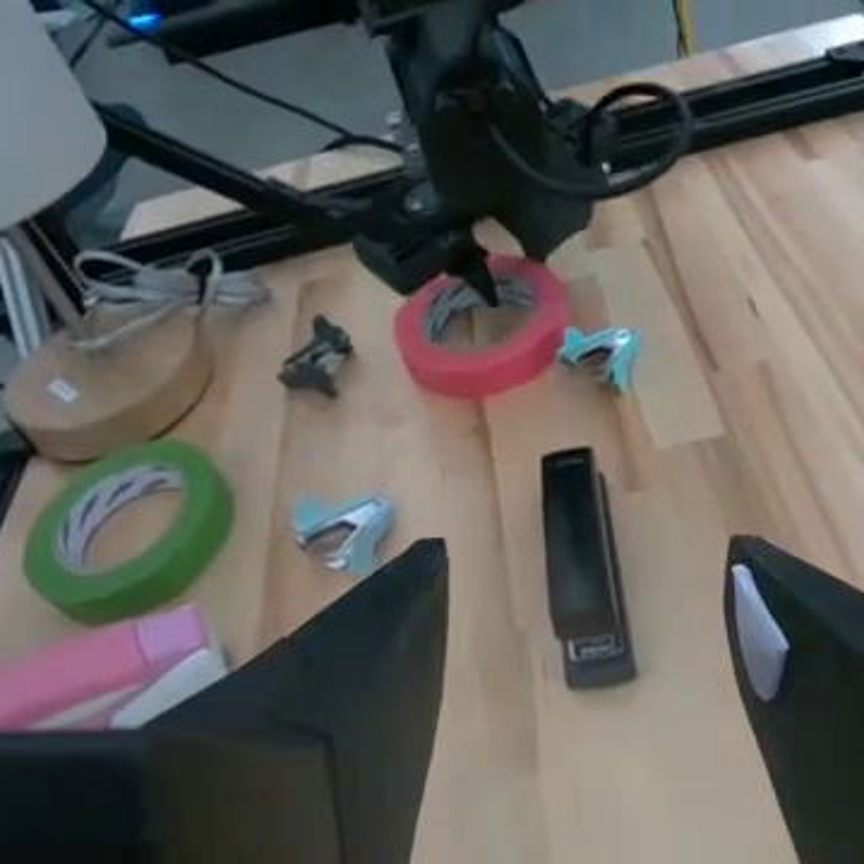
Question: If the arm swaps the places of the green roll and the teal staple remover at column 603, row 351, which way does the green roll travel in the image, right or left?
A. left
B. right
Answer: B.

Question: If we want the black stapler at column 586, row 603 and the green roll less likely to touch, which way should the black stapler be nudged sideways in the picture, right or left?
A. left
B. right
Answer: B.

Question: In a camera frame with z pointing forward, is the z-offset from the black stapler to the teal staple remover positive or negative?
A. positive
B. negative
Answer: A.

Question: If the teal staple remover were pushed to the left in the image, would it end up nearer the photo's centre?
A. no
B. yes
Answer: B.

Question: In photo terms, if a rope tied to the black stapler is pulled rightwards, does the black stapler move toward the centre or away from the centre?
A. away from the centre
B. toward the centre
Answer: A.

